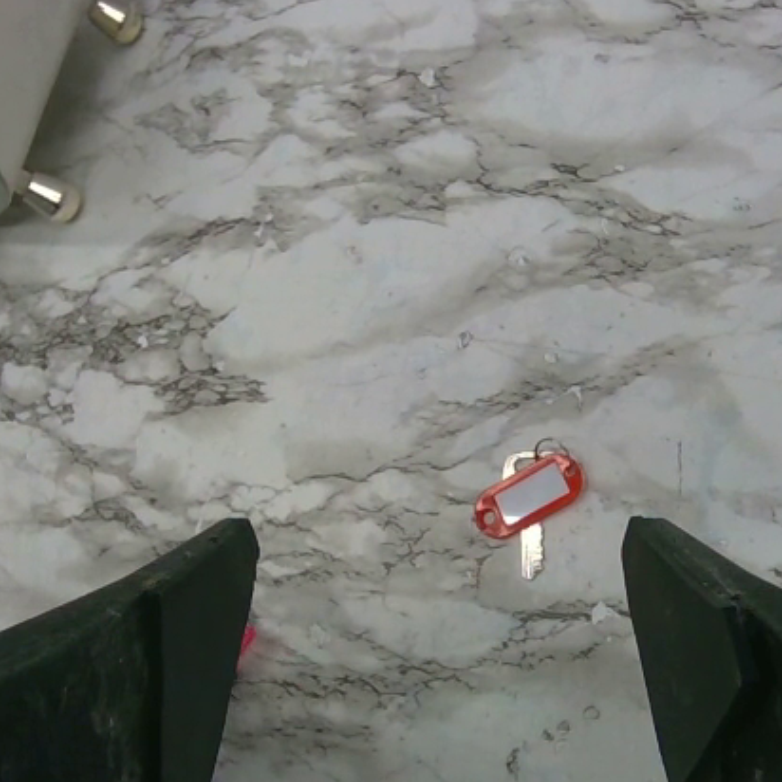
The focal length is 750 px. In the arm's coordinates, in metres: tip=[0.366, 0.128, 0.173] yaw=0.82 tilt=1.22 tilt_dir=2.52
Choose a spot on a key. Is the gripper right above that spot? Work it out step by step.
Key: pixel (534, 536)
Where the gripper would land: (583, 607)
Gap right in the image: about -0.018 m
Gap up in the image: about 0.028 m
Image right, in the arm's axes = (cos(yaw), sin(yaw)) = (cos(0.82), sin(0.82)) = (0.682, 0.731)
Image up, in the arm's axes = (-sin(yaw), cos(yaw)) = (-0.731, 0.682)
Move = gap right * image right + gap up * image up = -0.018 * (0.682, 0.731) + 0.028 * (-0.731, 0.682) = (-0.033, 0.006) m
New position = tip + move = (0.366, 0.128) + (-0.033, 0.006) = (0.333, 0.134) m
Length of the move = sqrt((-0.033)^2 + 0.006^2) = 0.034 m
Lined up (within 0.02 m)? 0.034 >= 0.02, so no
